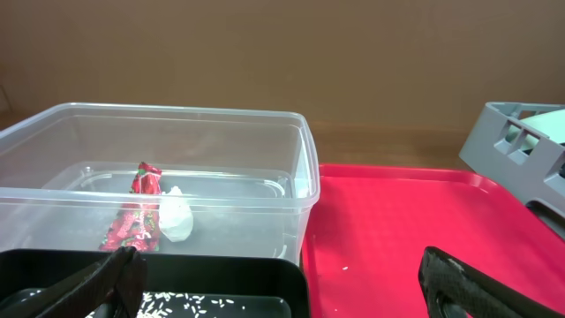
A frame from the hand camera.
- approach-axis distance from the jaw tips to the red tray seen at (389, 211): 23.8 cm.
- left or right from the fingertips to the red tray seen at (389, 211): Right.
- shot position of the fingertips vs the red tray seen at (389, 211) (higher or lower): Lower.
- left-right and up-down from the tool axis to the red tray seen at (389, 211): Right by 14.0 cm and down by 15.5 cm.
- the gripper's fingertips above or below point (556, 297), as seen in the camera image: Above.
